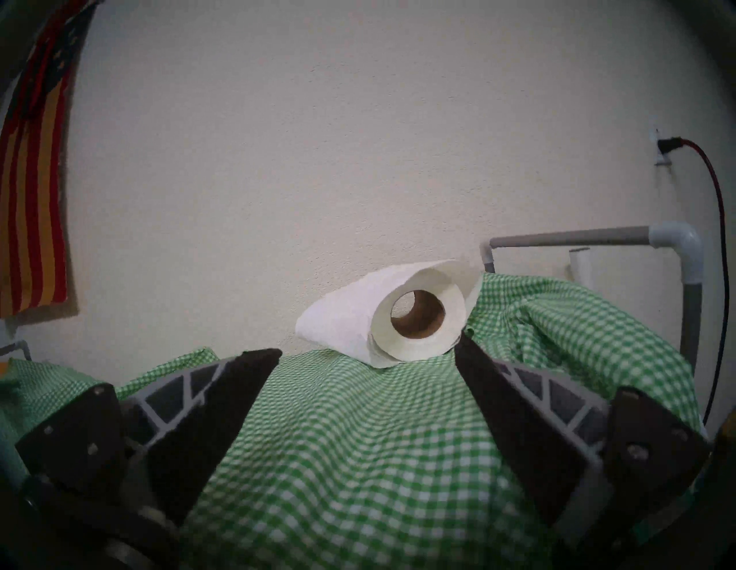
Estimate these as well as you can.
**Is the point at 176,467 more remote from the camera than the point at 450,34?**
no

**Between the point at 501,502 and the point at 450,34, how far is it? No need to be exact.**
571 millimeters

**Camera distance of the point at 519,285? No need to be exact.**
235 millimeters

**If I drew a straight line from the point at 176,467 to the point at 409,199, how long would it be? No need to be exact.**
404 millimeters

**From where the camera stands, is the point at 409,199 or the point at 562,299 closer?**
the point at 562,299

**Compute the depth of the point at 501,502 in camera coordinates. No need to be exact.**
75 millimeters

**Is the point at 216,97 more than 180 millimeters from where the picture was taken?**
yes

